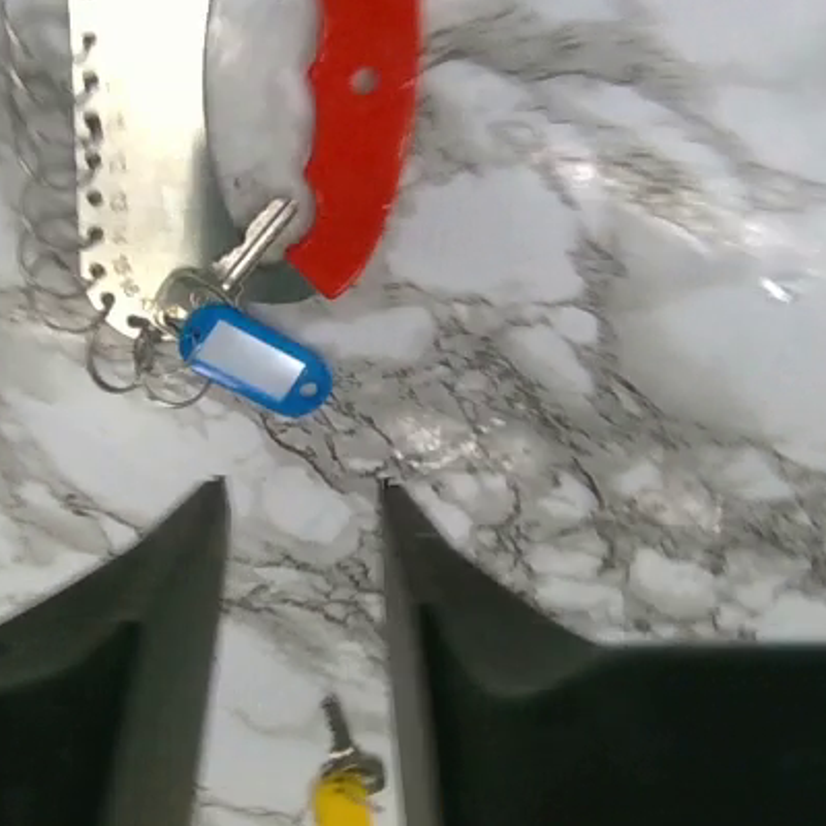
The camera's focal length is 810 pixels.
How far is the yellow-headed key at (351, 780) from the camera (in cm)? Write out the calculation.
Actual size ≈ 2.8 cm
Endpoints: (316, 776), (384, 785)
Size in the image = √((384 − 316)² + (785 − 776)²) = 69 px
Depth = focal length × actual size ÷ size in the image = 810 × 2.8 ÷ 69 = 32.9 cm
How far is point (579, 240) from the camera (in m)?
0.236
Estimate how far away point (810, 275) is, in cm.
24.4
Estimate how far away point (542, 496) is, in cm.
27.1
